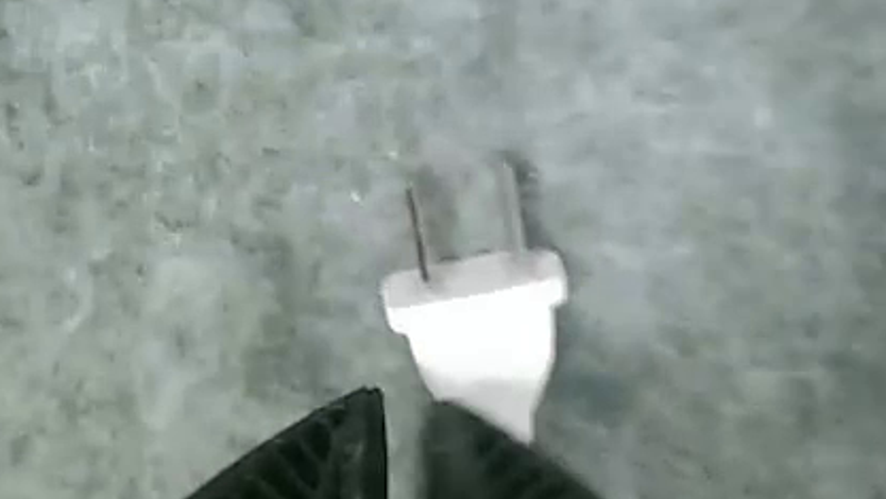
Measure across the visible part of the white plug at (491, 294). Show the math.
Actual span ≈ 2.3 cm
Edges: (398, 270), (556, 312)
Span in the image = √((556 - 398)² + (312 - 270)²) = 163 px
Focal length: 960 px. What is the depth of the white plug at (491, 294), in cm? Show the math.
Depth = focal length × actual span / span in the image = 960 × 2.3 / 163 = 13.5 cm
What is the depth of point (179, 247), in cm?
13.2
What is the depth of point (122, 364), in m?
0.138
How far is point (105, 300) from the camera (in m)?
0.134
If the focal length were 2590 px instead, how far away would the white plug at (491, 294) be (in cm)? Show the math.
Depth = focal length × actual span / span in the image = 2590 × 2.3 / 163 = 36.5 cm
